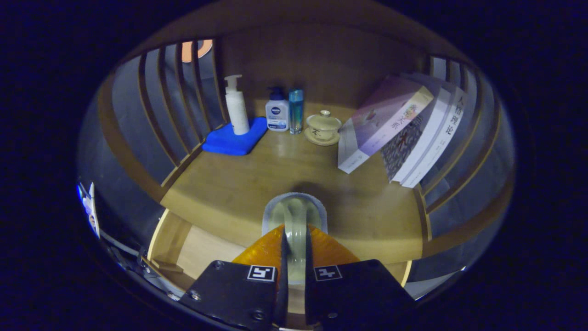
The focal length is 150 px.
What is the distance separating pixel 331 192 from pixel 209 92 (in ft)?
1.413

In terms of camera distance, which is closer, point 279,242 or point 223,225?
point 279,242

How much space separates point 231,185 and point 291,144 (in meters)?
0.174

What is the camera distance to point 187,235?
0.233 metres

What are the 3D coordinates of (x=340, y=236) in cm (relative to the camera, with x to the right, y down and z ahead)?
(6.2, 11.7, 18.7)

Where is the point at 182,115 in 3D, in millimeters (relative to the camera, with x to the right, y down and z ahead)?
(-276, -142, 246)

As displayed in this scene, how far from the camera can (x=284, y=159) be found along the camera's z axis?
1.007 feet

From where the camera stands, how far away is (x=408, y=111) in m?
0.152

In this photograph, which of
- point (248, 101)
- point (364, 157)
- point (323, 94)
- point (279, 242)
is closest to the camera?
point (279, 242)

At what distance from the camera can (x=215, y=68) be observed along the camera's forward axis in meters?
0.269

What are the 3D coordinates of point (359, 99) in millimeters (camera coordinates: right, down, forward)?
(146, -185, 293)

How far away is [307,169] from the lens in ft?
0.942

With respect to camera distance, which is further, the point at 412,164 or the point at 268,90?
the point at 268,90

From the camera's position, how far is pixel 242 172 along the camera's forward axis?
0.913 feet

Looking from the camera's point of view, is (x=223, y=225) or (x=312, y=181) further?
(x=312, y=181)

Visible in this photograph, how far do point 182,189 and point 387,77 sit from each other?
0.517 meters

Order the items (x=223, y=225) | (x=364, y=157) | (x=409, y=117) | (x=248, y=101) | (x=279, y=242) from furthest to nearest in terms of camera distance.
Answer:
(x=248, y=101) → (x=364, y=157) → (x=223, y=225) → (x=409, y=117) → (x=279, y=242)

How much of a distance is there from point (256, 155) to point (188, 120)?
0.212 meters

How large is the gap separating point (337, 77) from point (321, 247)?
35.7 centimetres

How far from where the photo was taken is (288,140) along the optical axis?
35.6 centimetres

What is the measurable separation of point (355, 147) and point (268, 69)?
298 mm

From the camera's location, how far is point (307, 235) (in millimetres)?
119

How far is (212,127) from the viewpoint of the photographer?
0.358 meters
